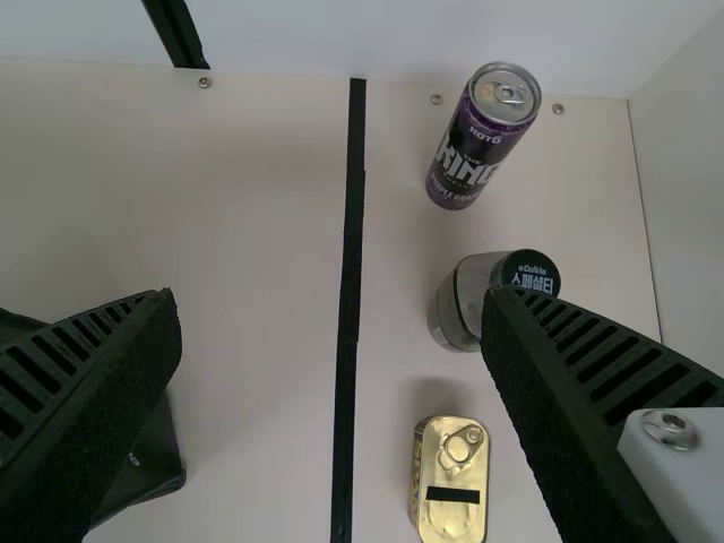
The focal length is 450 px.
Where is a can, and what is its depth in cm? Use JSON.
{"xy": [499, 104], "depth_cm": 32.1}
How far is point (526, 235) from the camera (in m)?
0.458
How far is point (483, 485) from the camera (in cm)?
34.9
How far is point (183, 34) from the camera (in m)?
0.442
